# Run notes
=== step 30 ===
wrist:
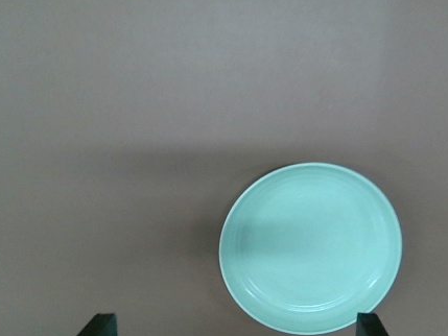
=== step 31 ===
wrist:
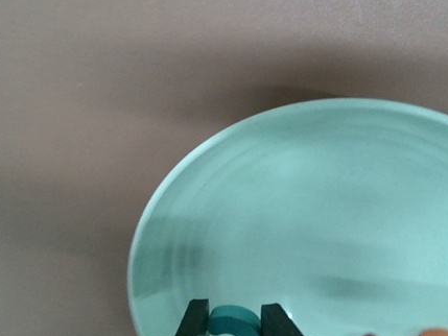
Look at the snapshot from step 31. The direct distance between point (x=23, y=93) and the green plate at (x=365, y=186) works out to 165 mm.
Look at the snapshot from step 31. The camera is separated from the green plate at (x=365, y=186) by 172 mm.
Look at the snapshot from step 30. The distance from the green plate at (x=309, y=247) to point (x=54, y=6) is 369 mm.
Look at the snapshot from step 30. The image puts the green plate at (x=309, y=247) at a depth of 453 mm.
